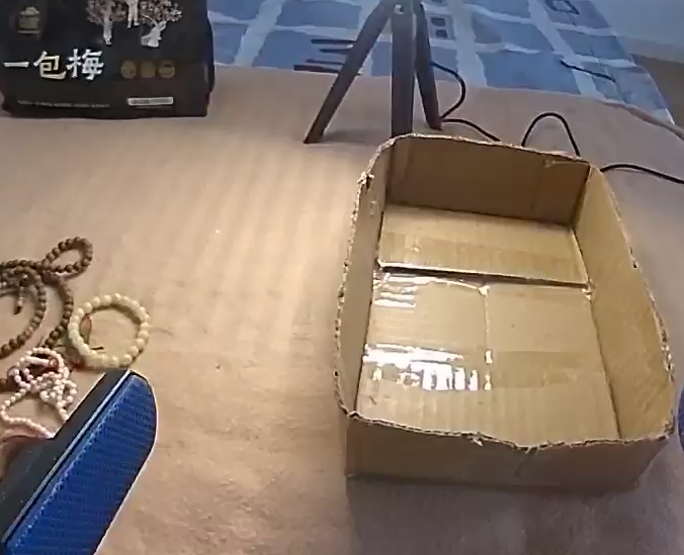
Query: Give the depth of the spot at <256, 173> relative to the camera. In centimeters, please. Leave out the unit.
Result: 53.0
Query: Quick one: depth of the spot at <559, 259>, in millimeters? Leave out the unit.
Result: 448
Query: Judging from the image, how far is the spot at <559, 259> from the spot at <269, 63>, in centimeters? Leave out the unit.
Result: 44.6
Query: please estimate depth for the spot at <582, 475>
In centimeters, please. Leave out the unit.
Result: 28.9
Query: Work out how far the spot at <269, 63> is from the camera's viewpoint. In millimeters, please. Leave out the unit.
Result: 721
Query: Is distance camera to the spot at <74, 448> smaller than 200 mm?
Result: yes
